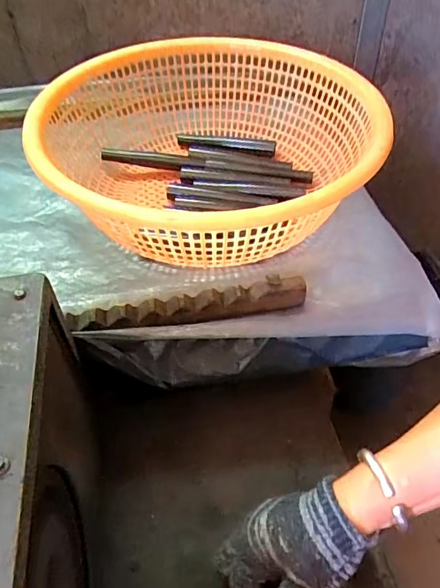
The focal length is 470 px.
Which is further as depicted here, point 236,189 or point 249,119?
point 249,119

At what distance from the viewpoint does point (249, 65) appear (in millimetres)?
678

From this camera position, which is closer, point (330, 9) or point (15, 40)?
point (15, 40)

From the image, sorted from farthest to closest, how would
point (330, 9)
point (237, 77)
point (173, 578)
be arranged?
point (330, 9) > point (237, 77) > point (173, 578)

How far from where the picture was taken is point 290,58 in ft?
2.136

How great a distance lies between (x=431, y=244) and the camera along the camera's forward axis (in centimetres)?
131.9

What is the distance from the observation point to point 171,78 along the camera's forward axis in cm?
67.7

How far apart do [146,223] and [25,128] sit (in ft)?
0.648

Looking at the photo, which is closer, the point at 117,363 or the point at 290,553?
the point at 290,553

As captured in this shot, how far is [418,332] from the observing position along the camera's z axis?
0.488 metres

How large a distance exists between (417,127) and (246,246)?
0.762 meters

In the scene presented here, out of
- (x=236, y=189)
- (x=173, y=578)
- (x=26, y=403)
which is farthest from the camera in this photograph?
(x=236, y=189)

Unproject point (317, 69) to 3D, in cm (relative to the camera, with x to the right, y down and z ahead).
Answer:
(13.0, -29.9, 62.8)

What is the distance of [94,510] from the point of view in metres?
0.461

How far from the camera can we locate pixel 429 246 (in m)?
1.323

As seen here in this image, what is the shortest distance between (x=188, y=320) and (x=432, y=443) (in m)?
0.249

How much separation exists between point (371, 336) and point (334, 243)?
0.427 feet

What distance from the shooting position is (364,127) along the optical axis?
55.4 centimetres

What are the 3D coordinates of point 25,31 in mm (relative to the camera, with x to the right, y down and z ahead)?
(-305, -410, 736)

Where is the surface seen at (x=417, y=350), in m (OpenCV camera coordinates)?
(0.216, 0.061, 0.514)

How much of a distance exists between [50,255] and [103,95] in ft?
0.777

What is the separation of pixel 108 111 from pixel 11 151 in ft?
0.491

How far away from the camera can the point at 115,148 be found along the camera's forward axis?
0.646 m
